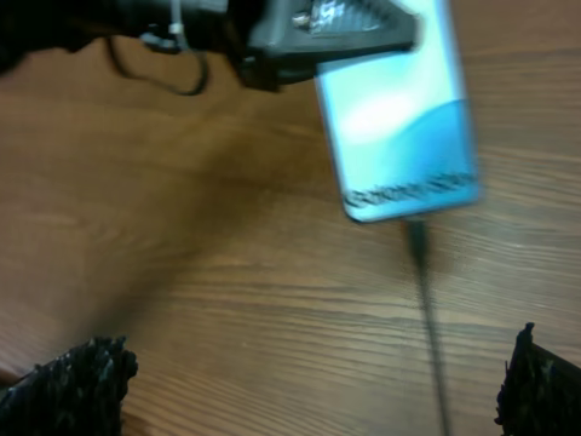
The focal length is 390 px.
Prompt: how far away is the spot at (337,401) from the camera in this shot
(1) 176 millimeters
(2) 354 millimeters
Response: 2

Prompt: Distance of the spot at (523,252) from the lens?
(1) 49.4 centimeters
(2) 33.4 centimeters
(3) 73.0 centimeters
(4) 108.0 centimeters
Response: 2

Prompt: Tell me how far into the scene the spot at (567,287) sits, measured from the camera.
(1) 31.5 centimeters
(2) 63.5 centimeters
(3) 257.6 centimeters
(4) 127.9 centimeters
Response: 1

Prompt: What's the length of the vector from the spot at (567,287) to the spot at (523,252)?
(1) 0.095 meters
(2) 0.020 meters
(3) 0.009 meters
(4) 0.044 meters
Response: 4

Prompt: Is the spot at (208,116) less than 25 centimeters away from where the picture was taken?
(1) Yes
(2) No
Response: 2

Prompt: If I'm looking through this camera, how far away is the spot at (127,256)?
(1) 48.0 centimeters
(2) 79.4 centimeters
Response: 1

